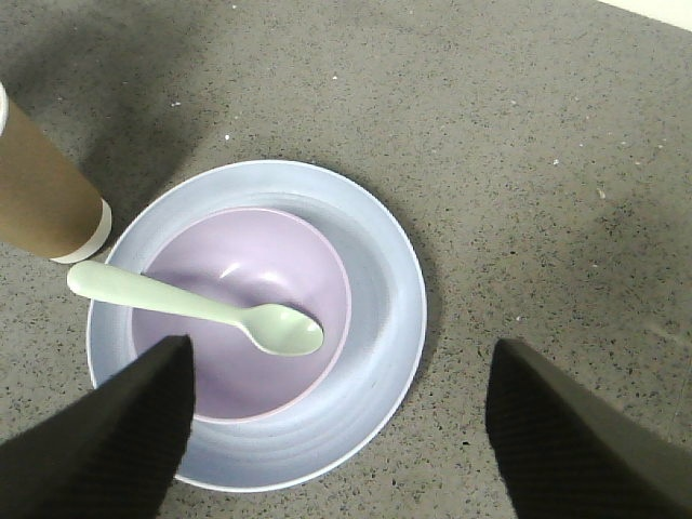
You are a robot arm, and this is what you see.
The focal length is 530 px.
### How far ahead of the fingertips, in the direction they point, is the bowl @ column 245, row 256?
About 246mm.

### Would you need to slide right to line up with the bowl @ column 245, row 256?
No.

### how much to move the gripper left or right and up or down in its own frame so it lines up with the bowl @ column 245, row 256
68mm left, 73mm down.

